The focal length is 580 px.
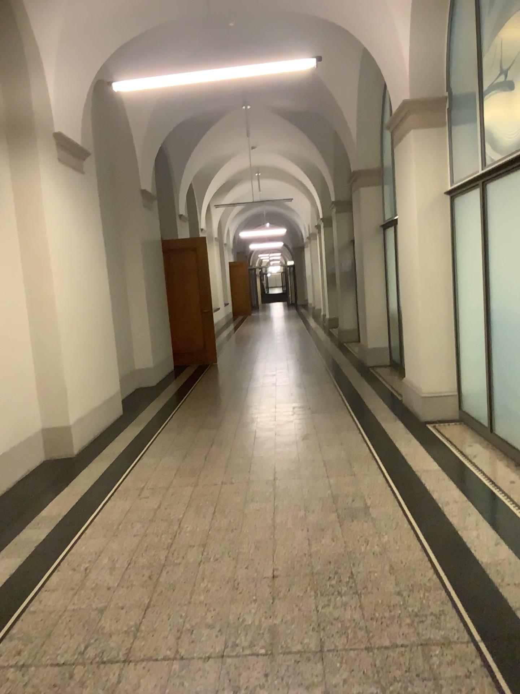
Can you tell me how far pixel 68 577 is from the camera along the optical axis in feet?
10.1

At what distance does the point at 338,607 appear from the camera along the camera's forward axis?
2617 mm

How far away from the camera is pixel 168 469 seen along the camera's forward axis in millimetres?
4758

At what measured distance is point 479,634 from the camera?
2.37 metres

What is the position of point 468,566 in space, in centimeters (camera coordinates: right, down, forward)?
(104, 110, 288)

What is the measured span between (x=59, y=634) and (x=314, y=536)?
1452 mm

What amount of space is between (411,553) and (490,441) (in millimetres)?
2150

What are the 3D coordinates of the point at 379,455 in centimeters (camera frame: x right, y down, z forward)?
(97, 91, 475)

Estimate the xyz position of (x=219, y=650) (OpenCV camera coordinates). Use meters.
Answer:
(-0.17, 1.26, 2.39)

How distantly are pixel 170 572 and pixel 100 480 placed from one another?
178 centimetres

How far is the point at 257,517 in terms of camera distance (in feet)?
12.1

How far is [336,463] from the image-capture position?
4.63m

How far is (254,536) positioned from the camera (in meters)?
3.43

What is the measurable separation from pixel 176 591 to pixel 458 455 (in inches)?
104

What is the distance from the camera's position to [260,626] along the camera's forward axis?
2.53 metres

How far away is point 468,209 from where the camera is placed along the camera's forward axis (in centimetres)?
486
